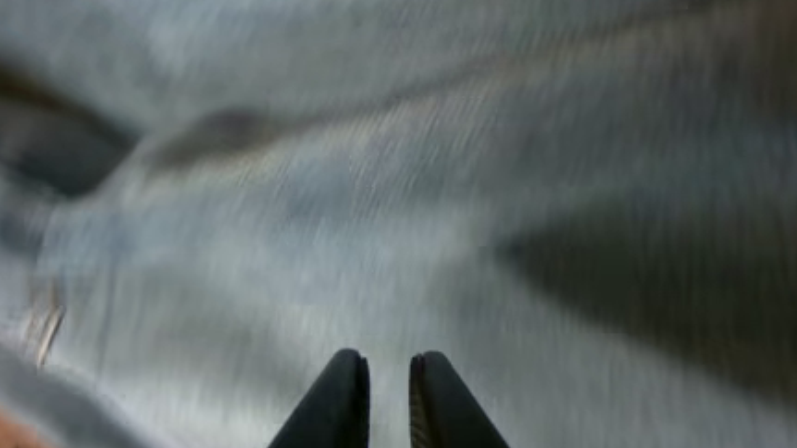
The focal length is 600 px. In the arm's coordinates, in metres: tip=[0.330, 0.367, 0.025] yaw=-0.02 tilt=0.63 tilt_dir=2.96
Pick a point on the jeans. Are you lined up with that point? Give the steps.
Jeans: at (607, 69)
Spot straight below the gripper: (481, 296)
Error right in the picture ≈ 0.019 m
Error up in the picture ≈ 0.046 m
Picture right, in the arm's axes = (cos(yaw), sin(yaw)) = (cos(-0.02), sin(-0.02)) = (1.000, -0.020)
Picture up, in the arm's axes = (-sin(yaw), cos(yaw)) = (0.020, 1.000)
Move = error right * picture right + error up * picture up = 0.019 * (1.000, -0.020) + 0.046 * (0.020, 1.000) = (0.020, 0.046) m
Goal = tip + move = (0.330, 0.367) + (0.020, 0.046) = (0.350, 0.413) m
Distance to move = sqrt(0.020^2 + 0.046^2) = 0.050 m
Lined up (within 0.02 m)? 0.050 >= 0.02, so no
